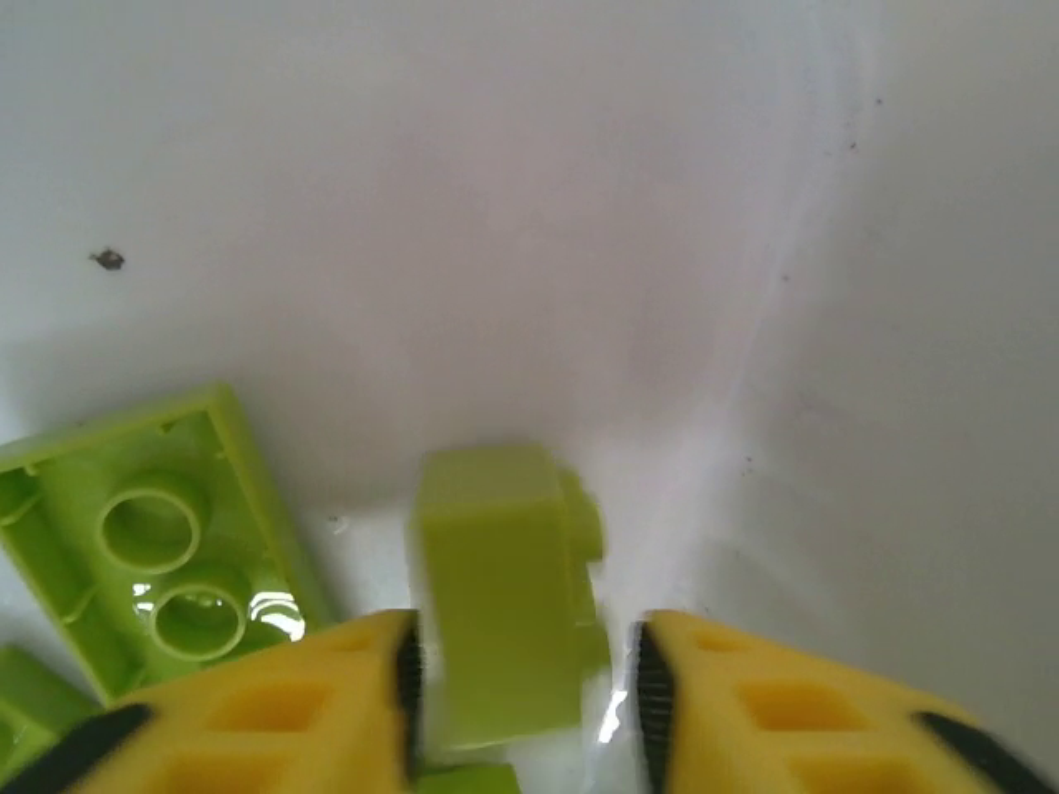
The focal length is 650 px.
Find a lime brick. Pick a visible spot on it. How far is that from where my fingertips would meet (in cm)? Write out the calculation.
Where the fingertips would meet: pixel (529, 639), depth ≈ 9.4 cm
Lime brick: pixel (497, 579), depth ≈ 8.0 cm
Forward = object depth − fingertip depth = 8.0 − 9.4 = -1.4 cm
Right of the fingertips ≈ -0.4 cm
Down from the fingertips ≈ -1.2 cm
Distance = √(forward² + right² + down²) = √((-1.4)² + (-0.4)² + (-1.2)²) = 1.9 cm
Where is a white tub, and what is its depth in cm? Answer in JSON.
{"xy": [497, 199], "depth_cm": 9.5}
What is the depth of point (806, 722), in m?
0.071
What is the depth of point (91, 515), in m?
0.086
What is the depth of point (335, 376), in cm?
9.9
